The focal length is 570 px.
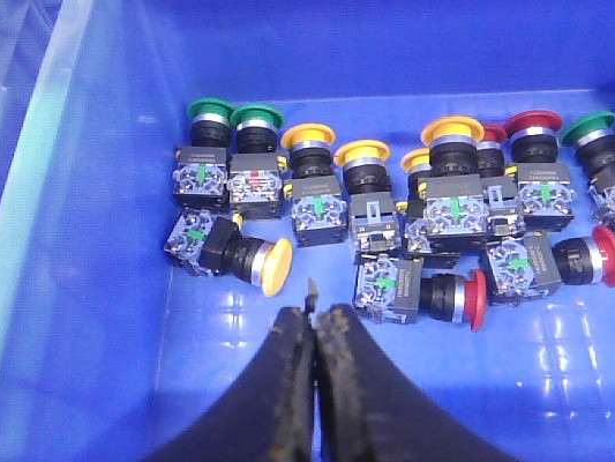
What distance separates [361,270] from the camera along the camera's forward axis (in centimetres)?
35.0

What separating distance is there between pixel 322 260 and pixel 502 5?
7.72 inches

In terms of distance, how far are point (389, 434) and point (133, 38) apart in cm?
30.7

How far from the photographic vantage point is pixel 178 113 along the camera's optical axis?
15.53 inches

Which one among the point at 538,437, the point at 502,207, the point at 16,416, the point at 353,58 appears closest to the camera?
the point at 16,416

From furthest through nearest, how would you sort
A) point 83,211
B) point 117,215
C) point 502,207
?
point 502,207 > point 117,215 > point 83,211

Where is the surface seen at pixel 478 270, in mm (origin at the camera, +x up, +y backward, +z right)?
(-24, -347, 104)

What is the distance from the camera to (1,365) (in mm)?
203

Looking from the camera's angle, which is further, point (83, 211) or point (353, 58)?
point (353, 58)

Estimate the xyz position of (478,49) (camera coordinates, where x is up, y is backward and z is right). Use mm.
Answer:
(123, -384, 116)

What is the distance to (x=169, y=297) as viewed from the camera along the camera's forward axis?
368 millimetres

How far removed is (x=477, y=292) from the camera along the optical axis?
0.338 m

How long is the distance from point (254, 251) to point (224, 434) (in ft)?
0.935

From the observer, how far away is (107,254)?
28.5 cm

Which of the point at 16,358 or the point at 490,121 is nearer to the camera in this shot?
the point at 16,358

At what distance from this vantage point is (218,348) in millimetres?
354

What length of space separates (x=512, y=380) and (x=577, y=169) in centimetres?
15.3

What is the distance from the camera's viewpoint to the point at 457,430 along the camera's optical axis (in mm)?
70

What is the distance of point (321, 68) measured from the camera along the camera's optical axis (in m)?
0.399

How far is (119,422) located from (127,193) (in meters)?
0.118

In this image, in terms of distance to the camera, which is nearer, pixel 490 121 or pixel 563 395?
pixel 563 395

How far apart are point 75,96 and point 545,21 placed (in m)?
0.287

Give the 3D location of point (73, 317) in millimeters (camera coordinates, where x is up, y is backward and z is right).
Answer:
(-37, -250, -101)
